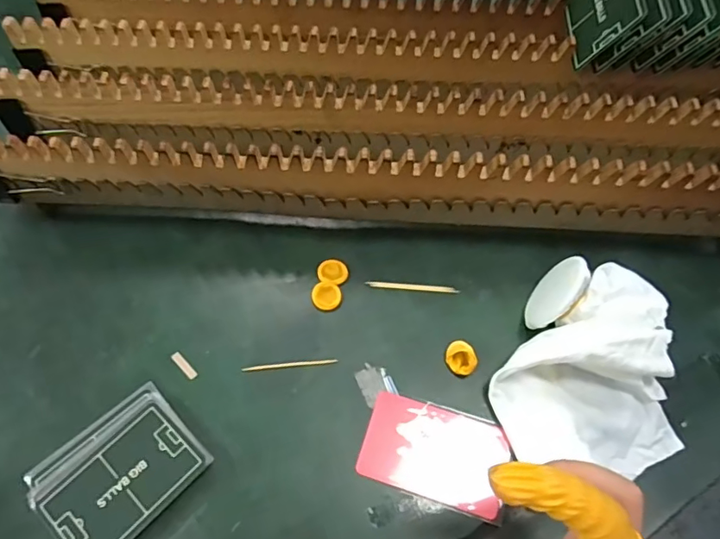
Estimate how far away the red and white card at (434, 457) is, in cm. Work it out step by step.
Endpoints: (357, 457), (500, 503)
Actual size ≈ 9.2 cm
Size in the image = √((500 − 357)² + (503 − 457)²) = 150 px
Focal length ≈ 510 px
Distance = focal length × actual size ÷ size in the image = 510 × 9.2 ÷ 150 = 31.3 cm
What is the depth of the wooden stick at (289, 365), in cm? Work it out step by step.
Endpoints: (241, 369), (337, 361)
Actual size ≈ 6.4 cm
Size in the image = √((337 − 241)² + (369 − 361)²) = 96 px
Distance = focal length × actual size ÷ size in the image = 510 × 6.4 ÷ 96 = 34.0 cm
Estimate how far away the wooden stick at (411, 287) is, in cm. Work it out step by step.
Endpoints: (365, 283), (459, 291)
Actual size ≈ 6.7 cm
Size in the image = √((459 − 365)² + (291 − 283)²) = 94 px
Distance = focal length × actual size ÷ size in the image = 510 × 6.7 ÷ 94 = 36.4 cm
